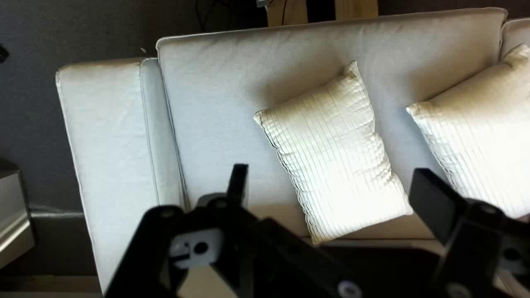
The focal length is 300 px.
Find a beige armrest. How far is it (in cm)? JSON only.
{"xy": [112, 136], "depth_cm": 80.4}
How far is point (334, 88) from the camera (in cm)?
71.9
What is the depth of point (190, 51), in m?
0.821
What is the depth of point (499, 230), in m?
0.098
